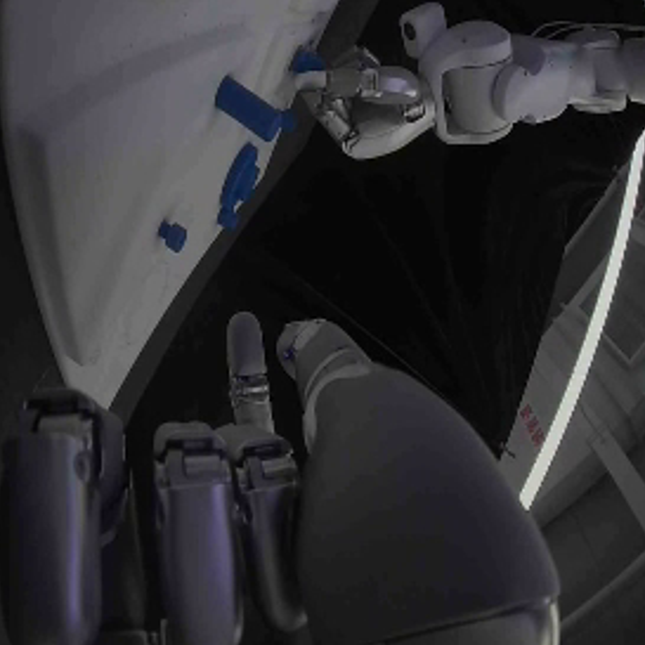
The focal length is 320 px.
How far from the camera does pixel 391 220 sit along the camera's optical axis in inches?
32.64

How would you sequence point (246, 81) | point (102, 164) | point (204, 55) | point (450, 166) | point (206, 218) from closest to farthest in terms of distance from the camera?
point (102, 164), point (204, 55), point (246, 81), point (206, 218), point (450, 166)

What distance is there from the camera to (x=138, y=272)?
6.58 inches

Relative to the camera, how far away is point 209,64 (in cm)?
12.7

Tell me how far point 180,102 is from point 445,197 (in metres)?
0.86

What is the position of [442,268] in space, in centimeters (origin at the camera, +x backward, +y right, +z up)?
(-88.5, 34.4, 13.2)

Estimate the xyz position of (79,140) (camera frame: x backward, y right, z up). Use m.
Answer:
(-0.073, -0.069, 0.045)

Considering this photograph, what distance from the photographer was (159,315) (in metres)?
0.29

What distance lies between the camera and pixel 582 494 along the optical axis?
1790 mm

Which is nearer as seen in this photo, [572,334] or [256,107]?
[256,107]

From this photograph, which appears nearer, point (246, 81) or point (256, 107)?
point (256, 107)

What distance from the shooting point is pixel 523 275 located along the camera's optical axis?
3.207 feet

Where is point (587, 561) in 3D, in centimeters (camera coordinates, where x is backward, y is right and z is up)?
(-152.0, 191.8, -126.3)

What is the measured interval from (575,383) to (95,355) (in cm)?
175.7

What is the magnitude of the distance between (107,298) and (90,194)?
0.06 metres

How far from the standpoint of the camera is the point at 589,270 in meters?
1.87

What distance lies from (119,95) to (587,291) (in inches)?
107.52

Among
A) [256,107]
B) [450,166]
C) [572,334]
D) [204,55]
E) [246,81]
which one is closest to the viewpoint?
[204,55]

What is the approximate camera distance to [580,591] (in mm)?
1447

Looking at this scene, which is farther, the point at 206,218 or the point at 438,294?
the point at 438,294

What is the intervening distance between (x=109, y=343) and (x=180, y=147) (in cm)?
11.1

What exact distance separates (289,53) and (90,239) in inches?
8.74

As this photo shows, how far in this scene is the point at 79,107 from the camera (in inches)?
2.77
